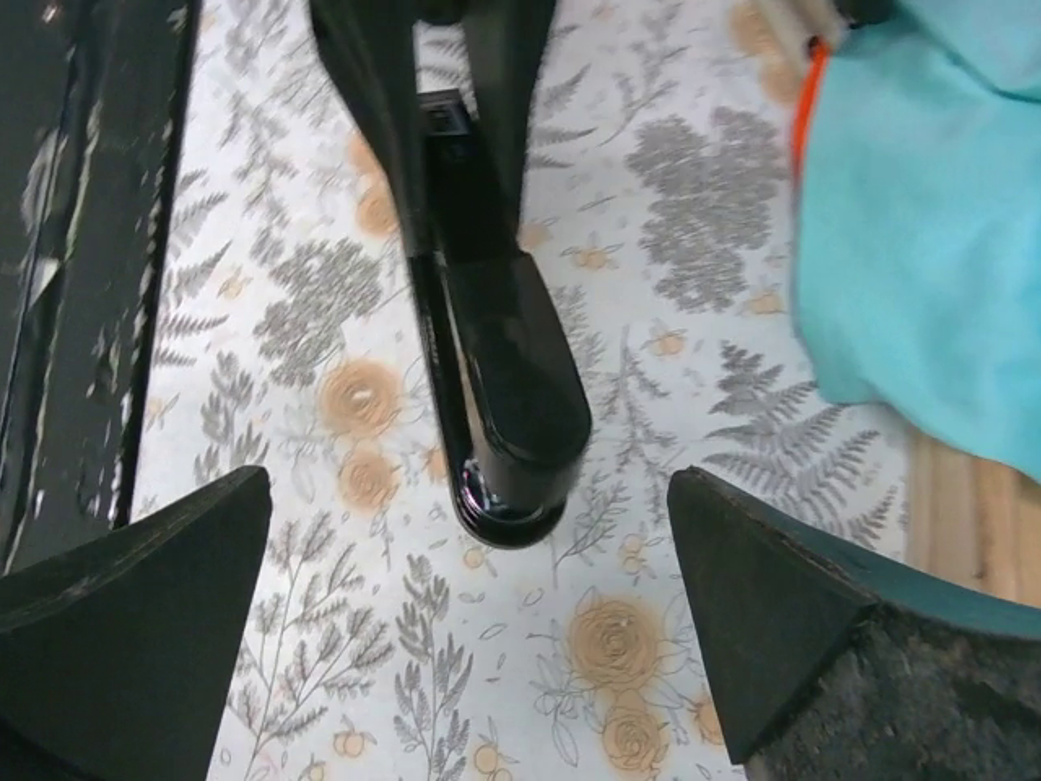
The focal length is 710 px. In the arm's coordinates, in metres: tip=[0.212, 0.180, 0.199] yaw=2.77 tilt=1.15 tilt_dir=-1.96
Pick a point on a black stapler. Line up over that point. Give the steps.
Black stapler: pixel (514, 423)
Where the gripper would land: (462, 549)
Gap right in the image ≈ 0.011 m
Gap up in the image ≈ 0.017 m
Image right, in the arm's axes = (cos(yaw), sin(yaw)) = (cos(2.77), sin(2.77)) = (-0.932, 0.363)
Image up, in the arm's axes = (-sin(yaw), cos(yaw)) = (-0.363, -0.932)
Move = gap right × image right + gap up × image up = 0.011 × (-0.932, 0.363) + 0.017 × (-0.363, -0.932) = (-0.016, -0.012) m
Target = tip + move = (0.212, 0.180) + (-0.016, -0.012) = (0.196, 0.168) m
Length of the move = √((-0.016)² + (-0.012)²) = 0.02000 m
Lined up before moving (within 0.02 m)? 0.02000 ≥ 0.02, so no
